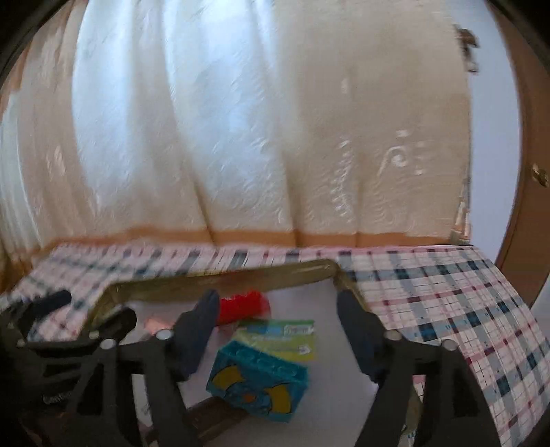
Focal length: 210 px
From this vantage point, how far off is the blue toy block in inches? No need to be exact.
4 inches.

